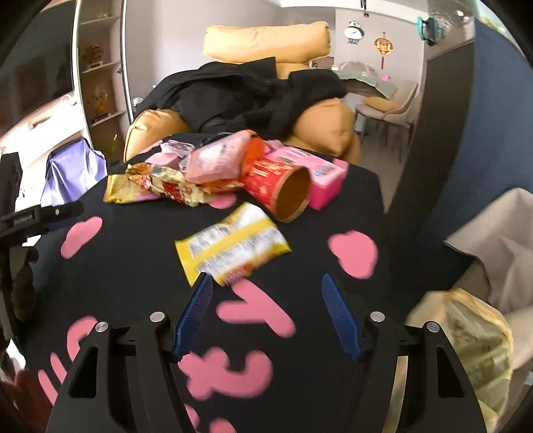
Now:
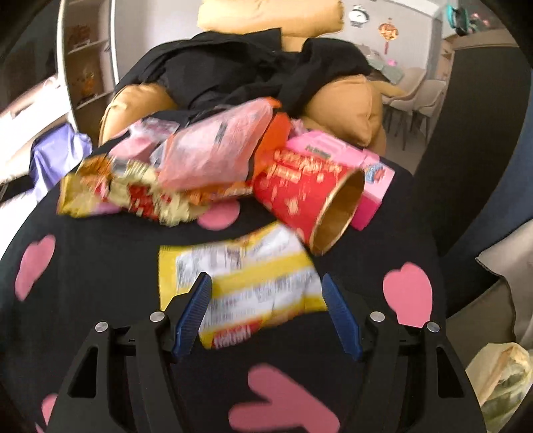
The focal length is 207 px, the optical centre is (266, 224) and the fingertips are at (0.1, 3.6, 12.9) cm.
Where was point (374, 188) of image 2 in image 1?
[323, 179]
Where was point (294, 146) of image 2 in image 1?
[270, 157]
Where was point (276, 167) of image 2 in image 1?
[255, 169]
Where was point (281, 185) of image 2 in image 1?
[257, 179]
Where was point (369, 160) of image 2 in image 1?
[324, 163]
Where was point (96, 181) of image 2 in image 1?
[141, 178]
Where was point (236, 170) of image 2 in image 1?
[232, 171]
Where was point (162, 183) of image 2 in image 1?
[188, 179]
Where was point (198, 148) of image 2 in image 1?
[209, 159]
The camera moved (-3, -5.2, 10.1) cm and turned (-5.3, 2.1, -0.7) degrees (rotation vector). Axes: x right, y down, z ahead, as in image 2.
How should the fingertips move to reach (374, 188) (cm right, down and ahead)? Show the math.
Same point in image 1: (323, 179)
Lens distortion: too large to triangulate
Depth ~ 16.2 cm
Right of the camera ~ 9.5 cm
Down from the camera ~ -3.2 cm
Offset = (right, down, depth) - fingertips = (9.5, -3.2, 16.2) - (0.1, 3.6, 12.9) = (9.4, -6.8, 3.3) cm
Between the fingers? no
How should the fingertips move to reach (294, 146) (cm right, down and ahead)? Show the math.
Same point in image 1: (270, 157)
Lens distortion: small
Without the rotation = (270, 157) rotated by (5.3, -2.1, 0.7) degrees = (263, 135)
Shift in x = 263 - 294 = -31 px
Pixels from centre = 263 - 266 = -3 px
Depth = (focal length * move right - pixels from centre * move ahead) / shift = (207 * (-3) - (-3) * 10.1) / (-31) = (-621 - (-30.3)) / (-31) = -590.7 / (-31) = 19.1 cm
Right of the camera ~ 2.8 cm
Down from the camera ~ -7.6 cm
Offset = (right, down, depth) - fingertips = (2.8, -7.6, 19.1) - (0.1, 3.6, 12.9) = (2.7, -11.2, 6.2) cm
Between the fingers? no
